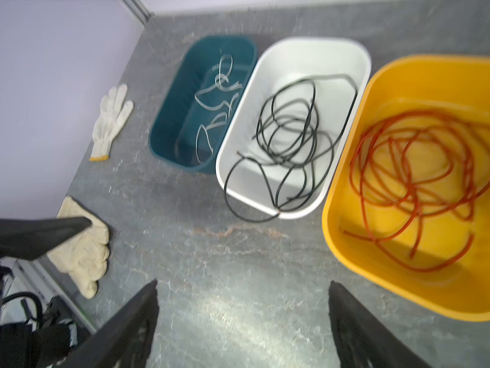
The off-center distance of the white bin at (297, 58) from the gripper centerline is 9.4 centimetres to the right.
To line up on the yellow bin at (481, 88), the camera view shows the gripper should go up.
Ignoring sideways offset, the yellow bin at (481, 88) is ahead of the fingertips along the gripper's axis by 18.7 centimetres.
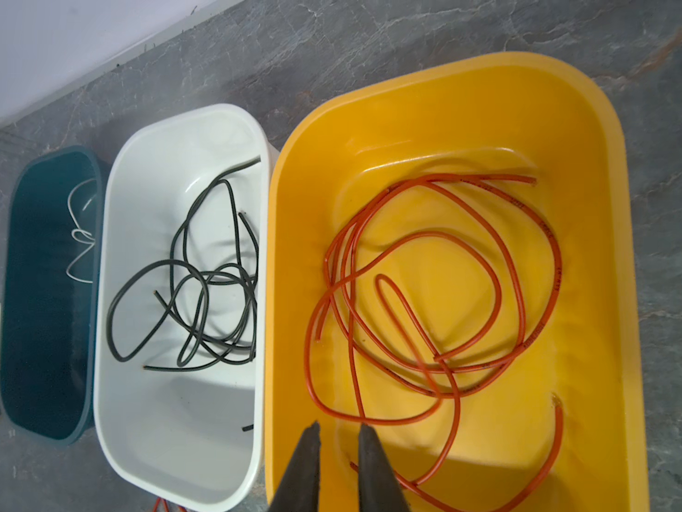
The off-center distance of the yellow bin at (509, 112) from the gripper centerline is 9.0 centimetres to the right.
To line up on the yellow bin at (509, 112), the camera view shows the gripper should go up.
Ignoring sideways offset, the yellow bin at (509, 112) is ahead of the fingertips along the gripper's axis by 11.2 centimetres.
